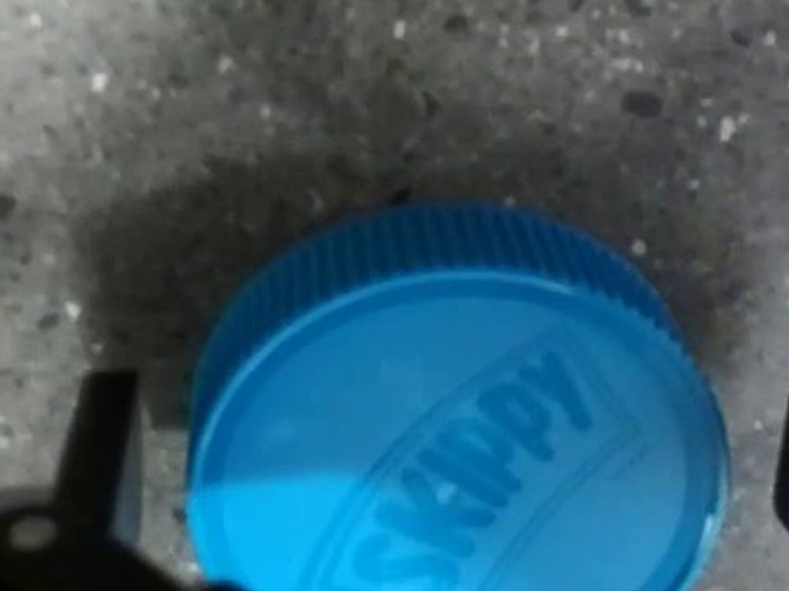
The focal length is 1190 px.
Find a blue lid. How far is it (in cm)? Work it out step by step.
Location: (458, 453)
Edge pixels: (192, 445), (726, 445)
Size in pixels = 726 - 192 = 534 px
Real size ≈ 6.8 cm
Distance = focal length * real size / size in pixels = 1190 * 6.8 / 534 = 15.2 cm
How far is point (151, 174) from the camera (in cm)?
15.6
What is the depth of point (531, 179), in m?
0.155
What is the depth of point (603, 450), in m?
0.153
